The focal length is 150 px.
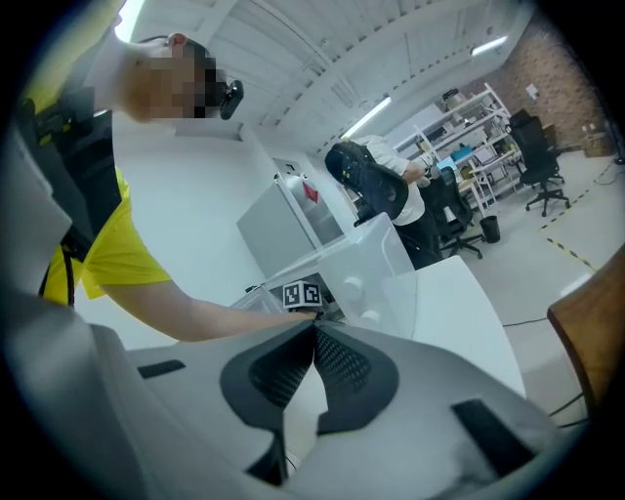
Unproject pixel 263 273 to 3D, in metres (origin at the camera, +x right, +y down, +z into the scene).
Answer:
(-0.416, 0.214, 1.168)

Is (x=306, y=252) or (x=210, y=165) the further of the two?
(x=210, y=165)

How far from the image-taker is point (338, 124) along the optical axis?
2509mm

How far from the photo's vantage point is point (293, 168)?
1753 mm

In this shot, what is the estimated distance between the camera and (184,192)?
92.9cm

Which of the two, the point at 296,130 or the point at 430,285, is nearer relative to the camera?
the point at 430,285

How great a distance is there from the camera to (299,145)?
2.677 metres

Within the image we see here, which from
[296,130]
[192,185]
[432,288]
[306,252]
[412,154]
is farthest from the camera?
[412,154]

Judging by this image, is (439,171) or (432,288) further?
(439,171)

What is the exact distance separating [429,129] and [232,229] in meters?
3.598

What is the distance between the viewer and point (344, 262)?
0.836 ft

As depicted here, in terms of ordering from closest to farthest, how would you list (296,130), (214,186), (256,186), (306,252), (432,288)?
(432,288), (306,252), (214,186), (256,186), (296,130)

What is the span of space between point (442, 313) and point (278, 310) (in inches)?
19.60

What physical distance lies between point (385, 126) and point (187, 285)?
13.575ft

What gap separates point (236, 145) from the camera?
60.48 inches

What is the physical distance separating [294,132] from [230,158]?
1438mm

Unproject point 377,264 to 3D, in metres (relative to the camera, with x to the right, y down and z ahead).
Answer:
(0.113, 0.029, 0.248)

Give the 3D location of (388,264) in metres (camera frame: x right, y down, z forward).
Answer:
(0.152, 0.033, 0.281)

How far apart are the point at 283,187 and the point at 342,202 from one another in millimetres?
2401

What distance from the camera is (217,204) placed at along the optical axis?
1113 mm

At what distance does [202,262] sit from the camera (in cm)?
88.2

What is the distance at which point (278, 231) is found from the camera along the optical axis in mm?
895

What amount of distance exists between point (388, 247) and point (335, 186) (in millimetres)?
3172
